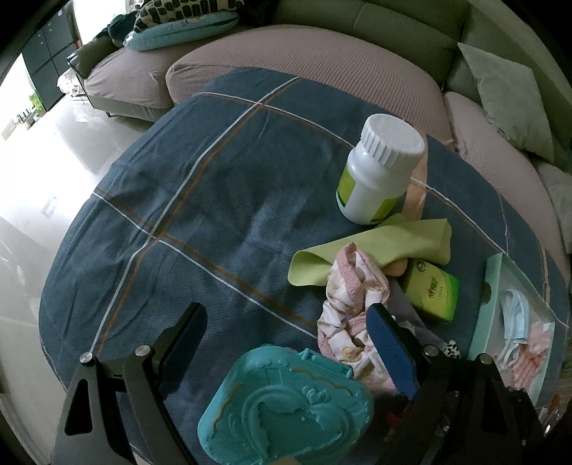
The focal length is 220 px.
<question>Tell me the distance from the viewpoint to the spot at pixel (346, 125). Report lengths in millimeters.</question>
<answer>~259 mm</answer>
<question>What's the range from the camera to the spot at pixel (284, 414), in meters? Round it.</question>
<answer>~0.08 m</answer>
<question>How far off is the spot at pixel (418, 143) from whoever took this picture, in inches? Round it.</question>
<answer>~5 in</answer>
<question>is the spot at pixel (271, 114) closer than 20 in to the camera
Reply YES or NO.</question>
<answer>YES</answer>
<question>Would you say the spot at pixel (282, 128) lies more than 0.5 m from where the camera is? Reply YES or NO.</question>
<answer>NO</answer>
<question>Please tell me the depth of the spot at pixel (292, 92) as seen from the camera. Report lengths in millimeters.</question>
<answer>~278 mm</answer>
